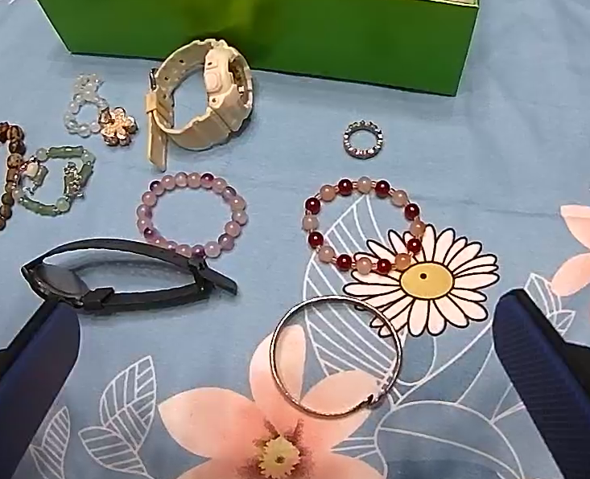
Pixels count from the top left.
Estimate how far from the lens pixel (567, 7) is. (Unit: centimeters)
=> Approximately 29.9 cm.
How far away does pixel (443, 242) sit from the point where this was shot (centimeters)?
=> It's roughly 24.8 cm from the lens.
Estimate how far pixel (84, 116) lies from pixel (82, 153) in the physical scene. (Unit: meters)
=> Estimated: 0.033 m.
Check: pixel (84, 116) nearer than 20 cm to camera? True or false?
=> false
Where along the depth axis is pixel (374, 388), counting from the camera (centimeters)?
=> Pixel (374, 388) sits about 22.6 cm away.
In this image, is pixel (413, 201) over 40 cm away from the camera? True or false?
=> false
